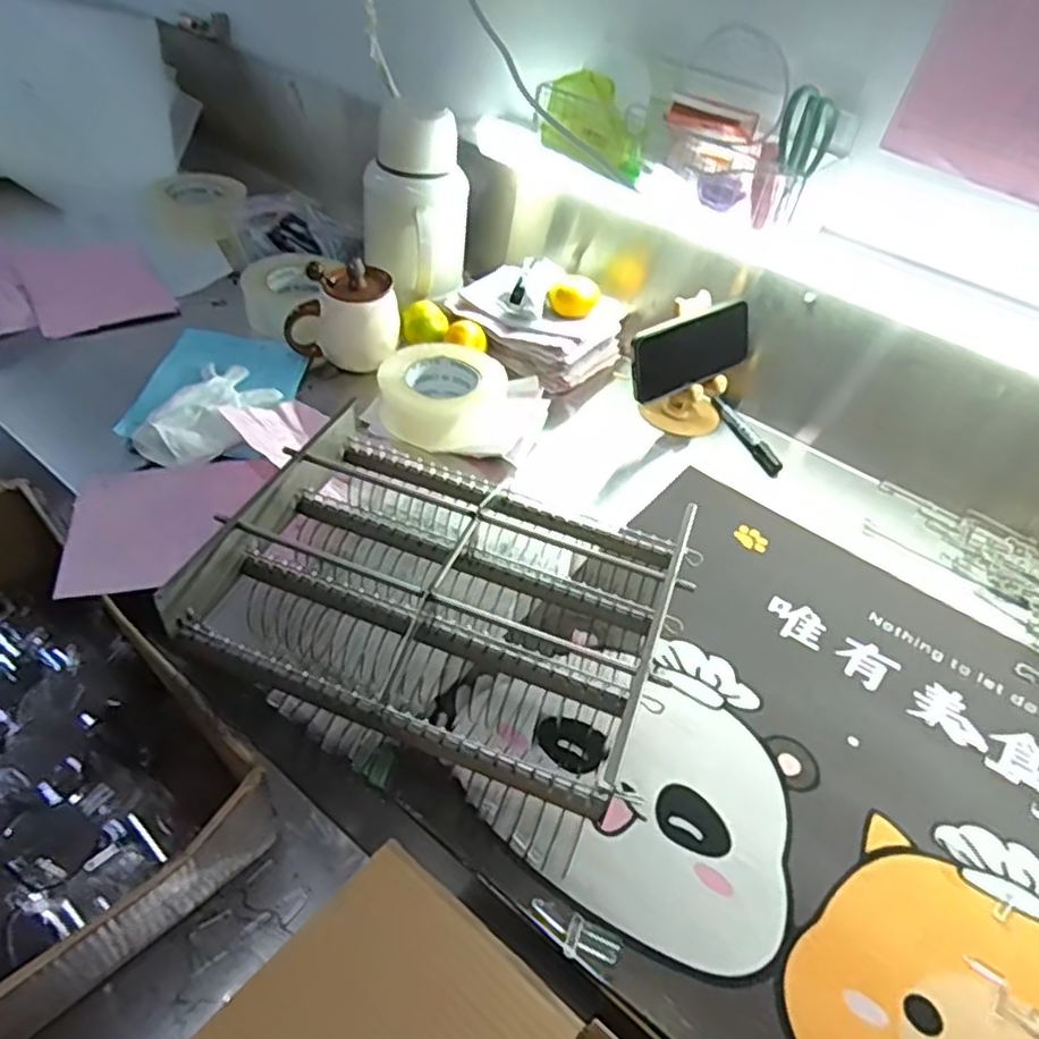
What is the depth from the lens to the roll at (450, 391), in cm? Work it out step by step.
Opposite edges: (376, 398), (507, 398)
True size across the line of sight ≈ 13.9 cm
Size in the image = 507 - 376 = 131 px
Focal length ≈ 740 px
Depth = focal length × true size / size in the image = 740 × 13.9 / 131 = 78.5 cm
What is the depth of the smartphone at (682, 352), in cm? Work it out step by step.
Opposite edges: (631, 372), (749, 327)
True size across the line of sight ≈ 13.8 cm
Size in the image = √((749 - 631)² + (372 - 327)²) = 126 px
Depth = focal length × true size / size in the image = 740 × 13.8 / 126 = 81.0 cm
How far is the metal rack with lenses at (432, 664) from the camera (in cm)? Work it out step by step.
Opposite edges: (191, 557), (636, 819)
True size across the line of sight ≈ 38.7 cm
Size in the image = √((636 - 191)² + (819 - 557)²) = 516 px
Depth = focal length × true size / size in the image = 740 × 38.7 / 516 = 55.5 cm
